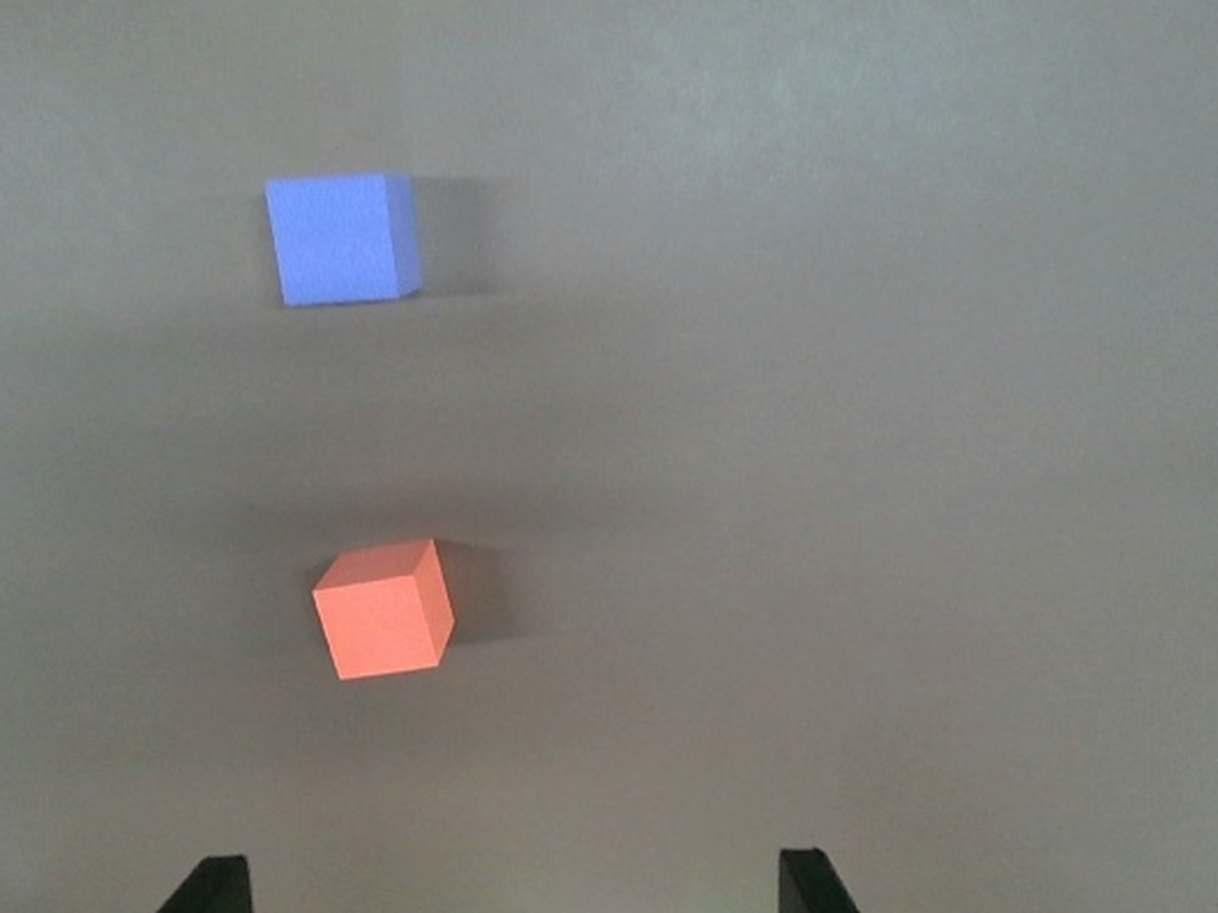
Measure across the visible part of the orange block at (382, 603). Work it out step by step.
Real span ≈ 8.1 cm
Edge pixels: (374, 547), (394, 672)
Apparent span = sqrt((394 - 374)^2 + (672 - 547)^2) = 127 px
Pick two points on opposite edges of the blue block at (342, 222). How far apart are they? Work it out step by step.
Real span ≈ 5.8 cm
Edge pixels: (340, 177), (347, 299)
Apparent span = sqrt((347 - 340)^2 + (299 - 177)^2) = 122 px
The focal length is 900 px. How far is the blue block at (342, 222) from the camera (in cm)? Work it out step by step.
Distance from the camera = focal length * real span / apparent span = 900 * 5.8 / 122 = 42.8 cm
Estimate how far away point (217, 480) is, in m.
0.557
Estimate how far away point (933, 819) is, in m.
0.631
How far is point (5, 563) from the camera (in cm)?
58.4
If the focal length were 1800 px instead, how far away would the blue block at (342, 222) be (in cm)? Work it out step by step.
Distance from the camera = focal length * real span / apparent span = 1800 * 5.8 / 122 = 85.6 cm
